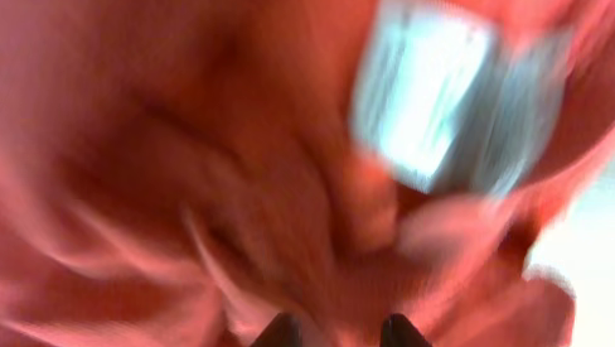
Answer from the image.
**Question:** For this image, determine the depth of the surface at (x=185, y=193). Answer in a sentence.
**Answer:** Its depth is about 109mm.

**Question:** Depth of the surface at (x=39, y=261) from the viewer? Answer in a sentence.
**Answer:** It's about 121mm away.

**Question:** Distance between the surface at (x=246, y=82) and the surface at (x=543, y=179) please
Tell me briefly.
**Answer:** approx 75mm

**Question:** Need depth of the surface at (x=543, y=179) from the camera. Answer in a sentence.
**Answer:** It's 93mm away.

